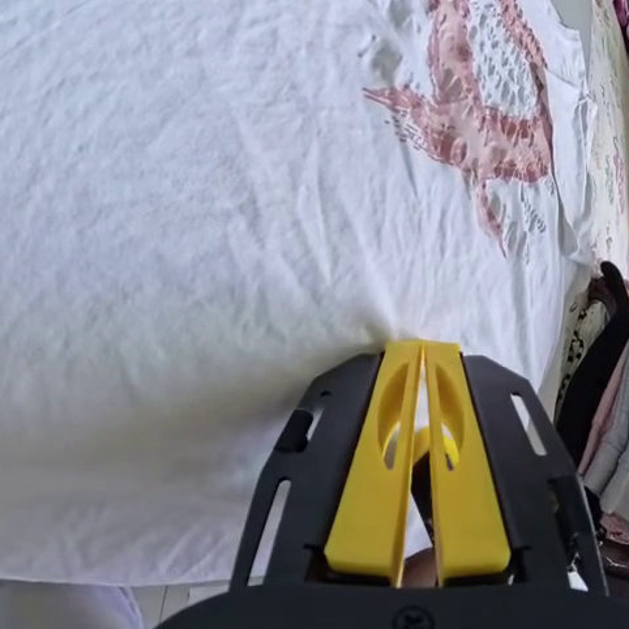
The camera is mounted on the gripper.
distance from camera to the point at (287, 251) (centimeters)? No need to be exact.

about 16 centimeters

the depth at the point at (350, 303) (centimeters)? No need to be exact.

about 18 centimeters

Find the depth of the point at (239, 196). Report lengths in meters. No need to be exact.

about 0.15 meters

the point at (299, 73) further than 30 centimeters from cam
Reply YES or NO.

NO

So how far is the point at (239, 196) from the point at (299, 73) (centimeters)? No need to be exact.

about 7 centimeters

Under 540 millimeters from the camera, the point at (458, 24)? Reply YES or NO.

YES

